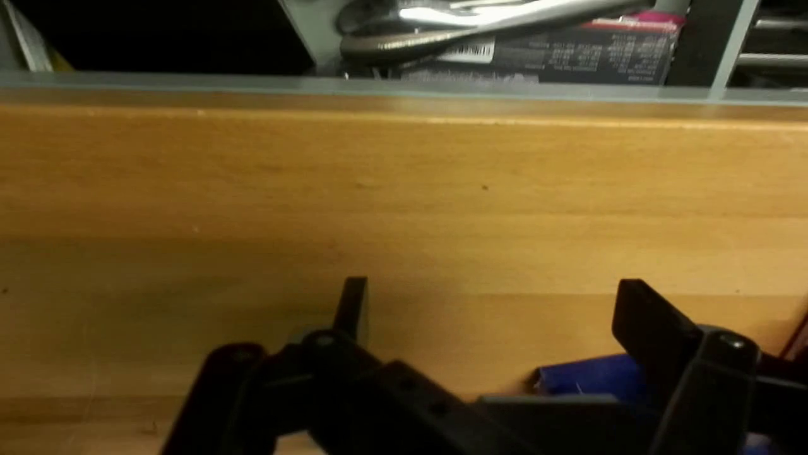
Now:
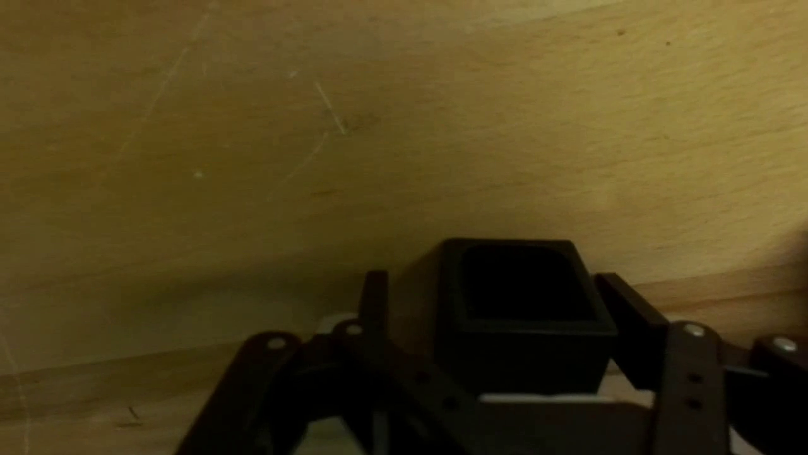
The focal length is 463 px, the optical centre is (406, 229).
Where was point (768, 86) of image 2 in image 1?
[498, 326]
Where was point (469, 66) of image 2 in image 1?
[378, 300]
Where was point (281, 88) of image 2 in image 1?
[294, 294]
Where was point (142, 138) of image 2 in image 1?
[220, 301]
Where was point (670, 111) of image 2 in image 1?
[459, 328]
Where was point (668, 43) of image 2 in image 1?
[459, 306]
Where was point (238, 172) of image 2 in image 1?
[262, 321]
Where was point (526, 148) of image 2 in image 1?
[398, 332]
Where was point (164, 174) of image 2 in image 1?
[225, 317]
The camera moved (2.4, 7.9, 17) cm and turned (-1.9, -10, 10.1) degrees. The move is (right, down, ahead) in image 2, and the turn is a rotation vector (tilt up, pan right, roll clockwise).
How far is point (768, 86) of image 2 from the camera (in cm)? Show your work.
In image 1: (498, 326)
Lens distortion: small
With the camera's turn undone = (498, 326) rotated by (1.9, 10, -10.1) degrees = (600, 289)
Disparity in y = 289 − 86 = 203 px
Pixels from centre = 289 − 229 = 60 px
Depth = (focal length × move down − pixels from centre × move ahead) / disparity = (463 × 7.9 − 60 × 17) / 203 = (3657.7 − 1020) / 203 = 2637.7 / 203 = 13.0 cm
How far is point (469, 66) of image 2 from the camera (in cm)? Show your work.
In image 1: (378, 300)
Lens distortion: small
With the camera's turn undone = (378, 300) rotated by (1.9, 10, -10.1) degrees = (470, 282)
Disparity in y = 282 − 66 = 216 px
Pixels from centre = 282 − 229 = 53 px
Depth = (focal length × move down − pixels from centre × move ahead) / disparity = (463 × 7.9 − 53 × 17) / 216 = (3657.7 − 901) / 216 = 2756.7 / 216 = 12.8 cm
